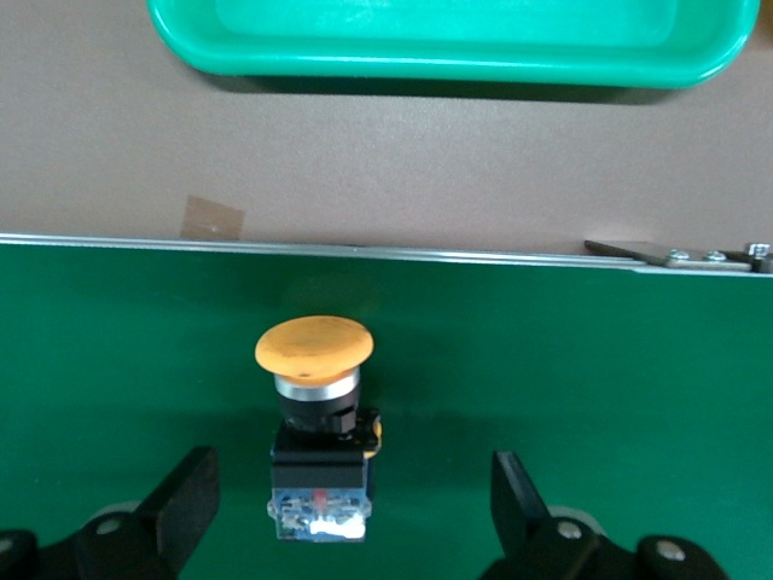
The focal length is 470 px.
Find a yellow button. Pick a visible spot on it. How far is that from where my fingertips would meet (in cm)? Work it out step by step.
Where the fingertips would meet: pixel (358, 462), depth ≈ 16.4 cm
Yellow button: pixel (312, 351), depth ≈ 15.5 cm
Ahead = object depth - fingertip depth = 15.5 - 16.4 = -0.9 cm
Right of the fingertips ≈ -1.5 cm
Down from the fingertips ≈ -4.0 cm
Total distance = sqrt(ahead^2 + right^2 + down^2) = sqrt((-0.9)^2 + (-1.5)^2 + (-4.0)^2) = 4.4 cm
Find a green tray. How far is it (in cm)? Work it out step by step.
Location: (621, 42)
Edges: (167, 44), (743, 44)
Size in the image = 743 - 167 = 576 px
Real size ≈ 24.2 cm
Depth = focal length * real size / size in the image = 470 * 24.2 / 576 = 19.7 cm
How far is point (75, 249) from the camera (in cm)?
16.7
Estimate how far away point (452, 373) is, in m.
0.18
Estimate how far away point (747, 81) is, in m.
0.22
